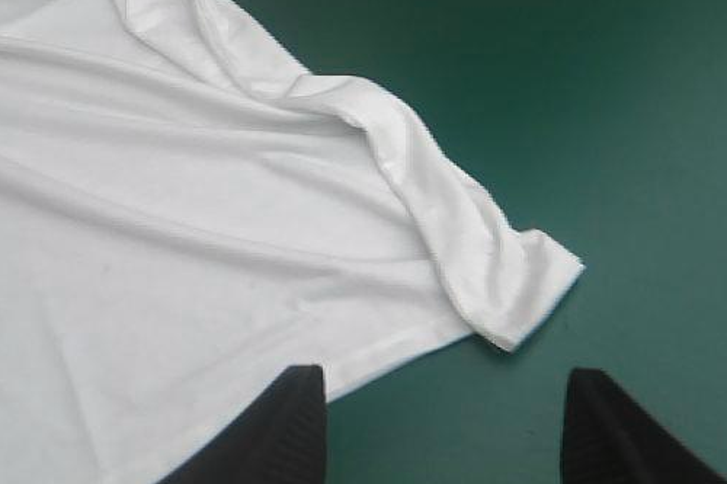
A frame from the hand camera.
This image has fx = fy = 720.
Prompt: Figure out whether the T-shirt at <207, 215> lies left or right of the hand.
Response: Left.

Prompt: How far forward until the jaws are level with the T-shirt at <207, 215>? Roughly is fine.
Response: 0.33m.

